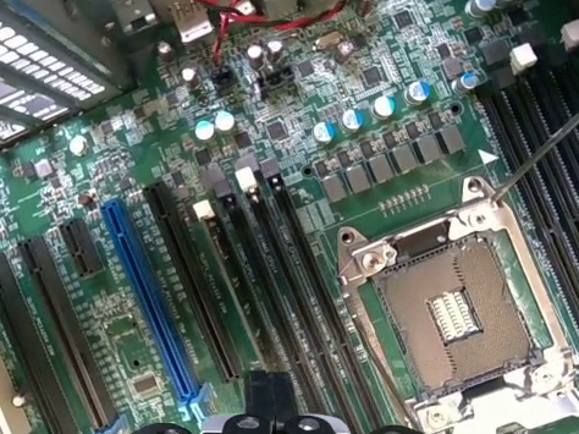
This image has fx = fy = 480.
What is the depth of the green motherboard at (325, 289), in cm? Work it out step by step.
Physical size ≈ 18.4 cm
Endpoints: (182, 51), (403, 419)
Size in the image = √((403 - 182)² + (419 - 51)²) = 429 px
Depth = focal length × physical size / size in the image = 480 × 18.4 / 429 = 20.6 cm
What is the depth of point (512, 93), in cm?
19.2
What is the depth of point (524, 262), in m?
0.198
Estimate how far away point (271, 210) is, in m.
0.207
